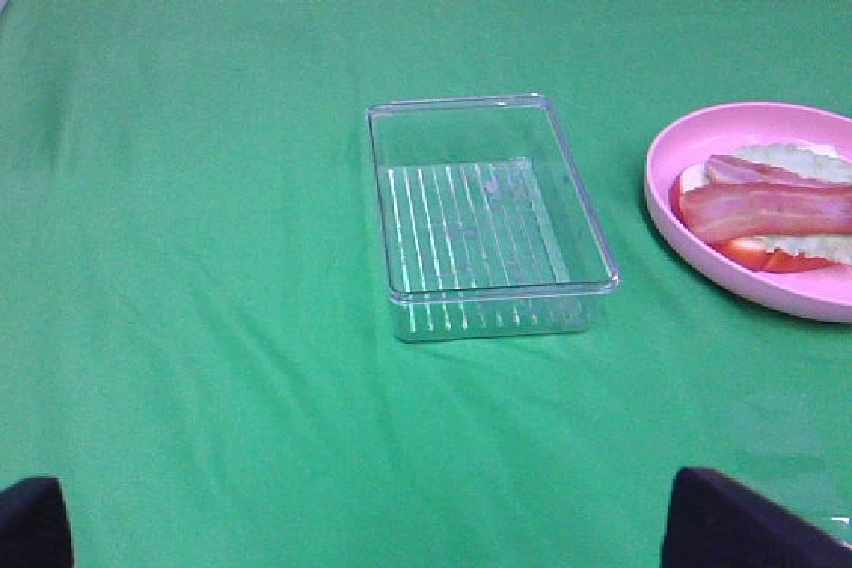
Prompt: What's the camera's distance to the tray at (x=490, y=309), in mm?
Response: The camera sees the tray at (x=490, y=309) at a depth of 459 millimeters.

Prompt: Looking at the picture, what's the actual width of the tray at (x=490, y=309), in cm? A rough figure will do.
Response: Side to side, the width of the tray at (x=490, y=309) is about 14 centimeters.

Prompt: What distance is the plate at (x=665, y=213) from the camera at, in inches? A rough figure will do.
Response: From the lens, the plate at (x=665, y=213) is about 19 inches away.

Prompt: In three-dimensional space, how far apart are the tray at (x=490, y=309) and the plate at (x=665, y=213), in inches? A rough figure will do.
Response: The segment joining the tray at (x=490, y=309) and the plate at (x=665, y=213) has a length of 6 inches.

